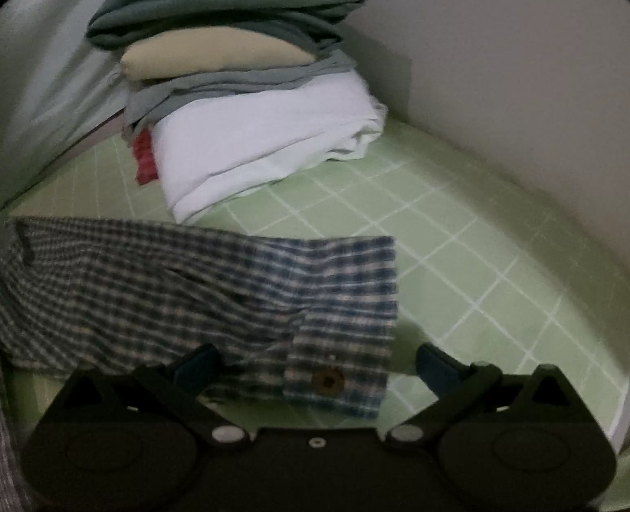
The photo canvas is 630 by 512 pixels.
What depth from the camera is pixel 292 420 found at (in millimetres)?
127

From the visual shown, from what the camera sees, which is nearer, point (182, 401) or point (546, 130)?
point (182, 401)

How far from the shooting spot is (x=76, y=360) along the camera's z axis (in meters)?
0.14

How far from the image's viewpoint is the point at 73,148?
0.37m

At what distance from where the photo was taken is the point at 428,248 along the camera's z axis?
7.92 inches

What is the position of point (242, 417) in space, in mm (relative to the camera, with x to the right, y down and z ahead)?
(-35, 76, 128)

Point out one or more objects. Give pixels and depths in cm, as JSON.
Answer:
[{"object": "sleeve cuff", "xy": [338, 323], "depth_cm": 14.0}]

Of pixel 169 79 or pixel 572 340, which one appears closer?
pixel 572 340

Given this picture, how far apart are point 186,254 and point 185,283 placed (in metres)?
0.03

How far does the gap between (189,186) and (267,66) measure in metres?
0.13

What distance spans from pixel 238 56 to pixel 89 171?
287 millimetres

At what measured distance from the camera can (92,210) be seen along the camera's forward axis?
0.870 feet

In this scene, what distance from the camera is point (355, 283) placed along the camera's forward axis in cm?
15.7

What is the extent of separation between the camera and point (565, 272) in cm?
18.0

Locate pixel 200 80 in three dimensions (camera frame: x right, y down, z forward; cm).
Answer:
(-10.0, -15.6, 22.3)

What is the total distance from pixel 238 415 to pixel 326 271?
9.1 cm

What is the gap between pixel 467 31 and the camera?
8.50 inches

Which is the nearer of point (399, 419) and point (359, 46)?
point (399, 419)
